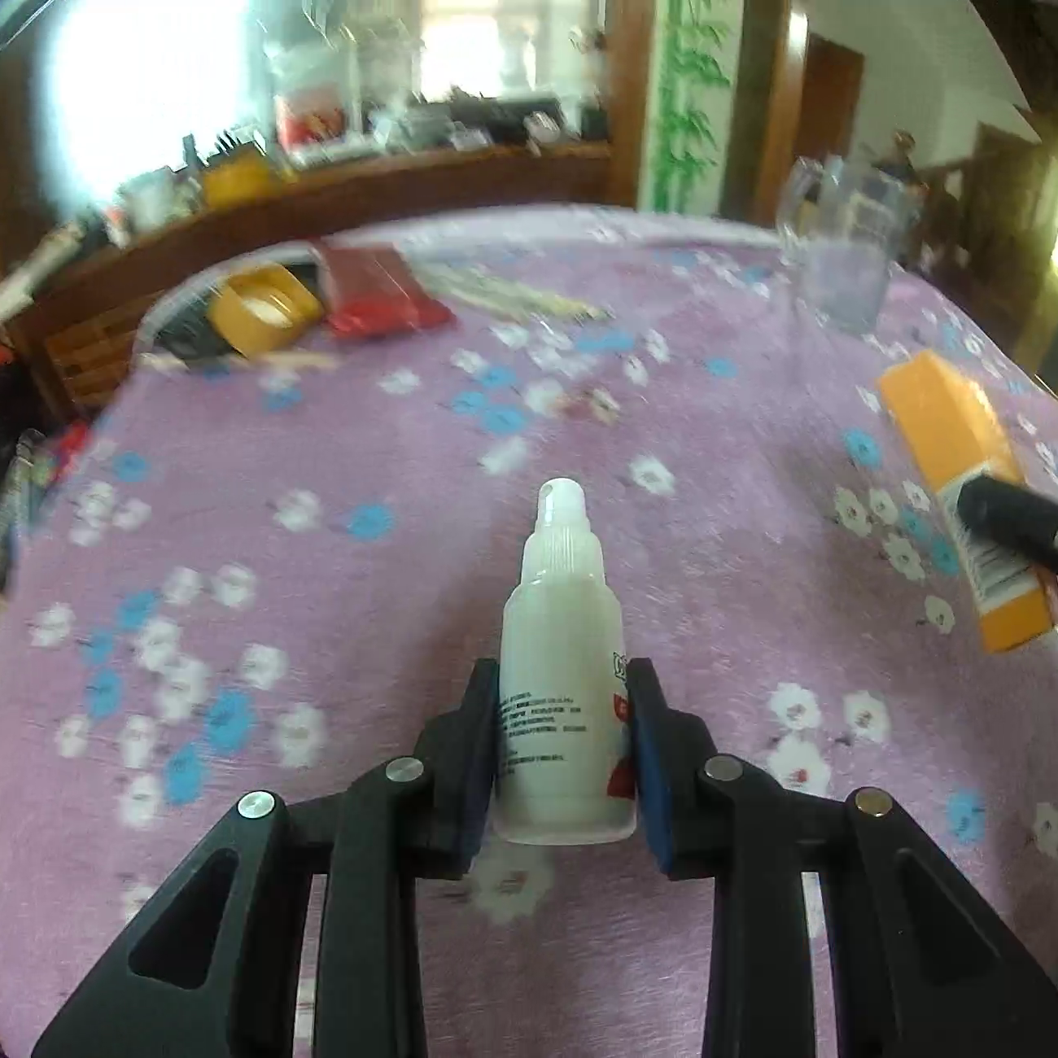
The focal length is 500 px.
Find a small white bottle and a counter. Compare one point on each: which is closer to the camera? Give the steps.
Small white bottle: at (563, 666), depth ≈ 10.2 cm
Counter: at (373, 455), depth ≈ 22.1 cm
Depths: 10.2 < 22.1
Closer: small white bottle
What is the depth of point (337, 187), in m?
0.49
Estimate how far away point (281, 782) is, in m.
0.12
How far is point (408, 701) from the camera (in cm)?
14.8
